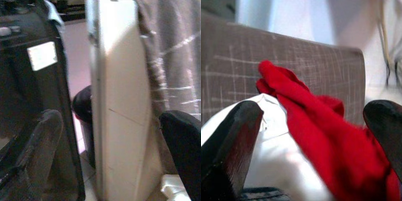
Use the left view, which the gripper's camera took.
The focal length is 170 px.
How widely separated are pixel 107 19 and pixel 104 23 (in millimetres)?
14

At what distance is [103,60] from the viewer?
0.476 meters

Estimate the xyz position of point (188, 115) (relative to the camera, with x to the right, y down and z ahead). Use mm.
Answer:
(44, 8, 85)

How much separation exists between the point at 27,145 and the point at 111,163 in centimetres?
68.9

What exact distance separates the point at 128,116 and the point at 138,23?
12.53 inches

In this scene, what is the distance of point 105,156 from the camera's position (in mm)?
719

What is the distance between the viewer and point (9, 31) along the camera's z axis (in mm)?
311

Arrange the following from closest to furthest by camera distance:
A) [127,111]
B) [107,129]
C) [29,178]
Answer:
[29,178]
[127,111]
[107,129]

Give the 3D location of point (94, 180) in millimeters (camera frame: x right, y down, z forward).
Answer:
(-30, 423, 901)

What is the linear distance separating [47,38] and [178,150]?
36.1 centimetres

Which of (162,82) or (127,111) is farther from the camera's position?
(127,111)

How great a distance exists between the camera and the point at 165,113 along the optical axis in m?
0.099

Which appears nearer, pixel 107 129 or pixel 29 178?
pixel 29 178

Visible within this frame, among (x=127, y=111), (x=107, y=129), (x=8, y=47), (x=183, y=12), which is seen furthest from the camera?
(x=107, y=129)

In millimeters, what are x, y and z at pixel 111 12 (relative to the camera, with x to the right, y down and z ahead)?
(26, -199, 387)

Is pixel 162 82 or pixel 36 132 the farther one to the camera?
pixel 162 82

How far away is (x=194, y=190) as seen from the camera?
7.3cm

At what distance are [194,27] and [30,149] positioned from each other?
207 millimetres

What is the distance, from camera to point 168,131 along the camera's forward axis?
94mm

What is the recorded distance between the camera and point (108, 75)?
1.615ft

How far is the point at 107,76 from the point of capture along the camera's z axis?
49.7 centimetres

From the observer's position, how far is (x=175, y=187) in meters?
0.226
